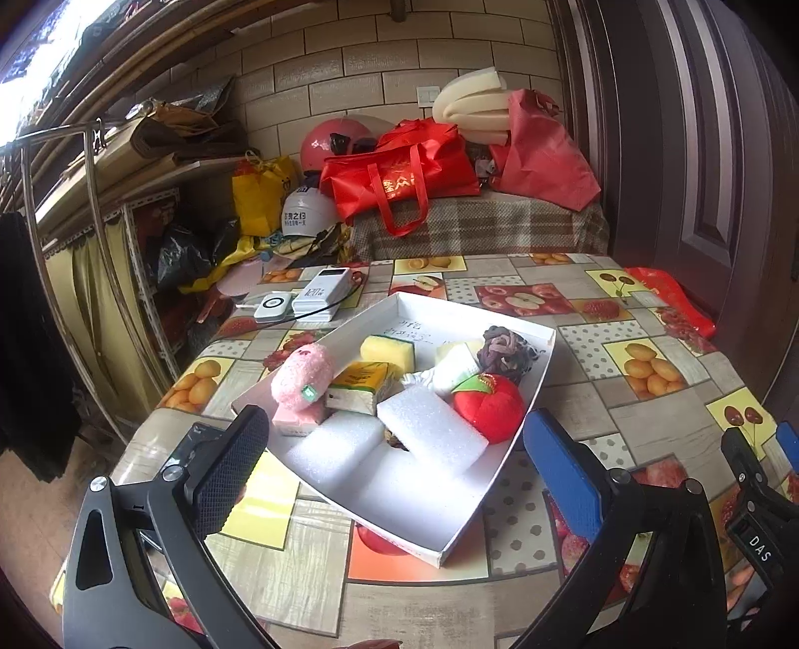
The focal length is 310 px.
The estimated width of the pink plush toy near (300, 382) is 47 millimetres.
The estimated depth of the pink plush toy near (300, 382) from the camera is 258 millimetres.
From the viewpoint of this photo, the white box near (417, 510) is 214 millimetres away.
